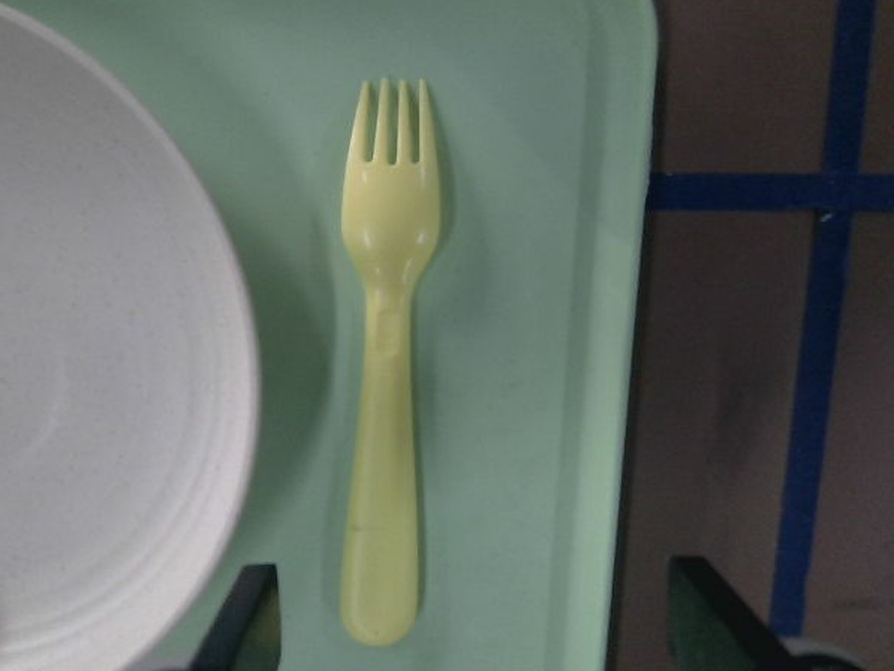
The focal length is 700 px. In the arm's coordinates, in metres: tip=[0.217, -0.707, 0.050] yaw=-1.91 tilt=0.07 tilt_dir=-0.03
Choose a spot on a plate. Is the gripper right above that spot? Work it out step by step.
Plate: pixel (96, 363)
Going straight down, the gripper lands at: (463, 521)
Gap right in the image ≈ -0.102 m
Gap up in the image ≈ 0.050 m
Image right, in the arm's axes = (cos(yaw), sin(yaw)) = (cos(-1.91), sin(-1.91)) = (-0.333, -0.943)
Image up, in the arm's axes = (-sin(yaw), cos(yaw)) = (0.943, -0.333)
Move = gap right × image right + gap up × image up = -0.102 × (-0.333, -0.943) + 0.050 × (0.943, -0.333) = (0.081, 0.080) m
Target = tip + move = (0.217, -0.707) + (0.081, 0.080) = (0.298, -0.627) m
Length of the move = √(0.081² + 0.080²) = 0.114 m
Lined up (within 0.02 m)? 0.114 ≥ 0.02, so no
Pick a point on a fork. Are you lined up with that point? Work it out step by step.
Fork: pixel (390, 195)
Going straight down, the gripper lands at: (463, 521)
Gap right in the image ≈ -0.017 m
Gap up in the image ≈ 0.095 m
Image right, in the arm's axes = (cos(yaw), sin(yaw)) = (cos(-1.91), sin(-1.91)) = (-0.333, -0.943)
Image up, in the arm's axes = (-sin(yaw), cos(yaw)) = (0.943, -0.333)
Move = gap right × image right + gap up × image up = -0.017 × (-0.333, -0.943) + 0.095 × (0.943, -0.333) = (0.095, -0.016) m
Target = tip + move = (0.217, -0.707) + (0.095, -0.016) = (0.312, -0.723) m
Length of the move = √(0.095² + (-0.016)²) = 0.096 m
Lined up (within 0.02 m)? 0.096 ≥ 0.02, so no
